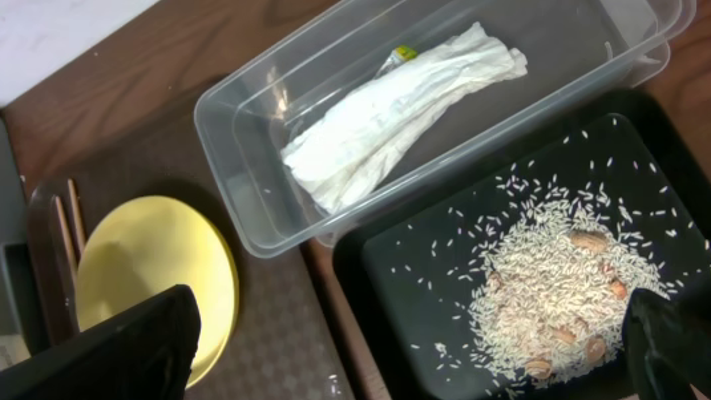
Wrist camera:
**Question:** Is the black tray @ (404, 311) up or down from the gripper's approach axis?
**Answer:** down

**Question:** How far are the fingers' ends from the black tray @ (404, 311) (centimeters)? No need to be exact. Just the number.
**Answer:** 28

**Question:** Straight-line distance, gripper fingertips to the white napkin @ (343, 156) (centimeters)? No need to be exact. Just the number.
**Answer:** 26

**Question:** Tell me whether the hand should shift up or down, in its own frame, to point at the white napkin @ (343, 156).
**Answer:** down

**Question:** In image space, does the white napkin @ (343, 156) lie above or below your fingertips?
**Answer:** above

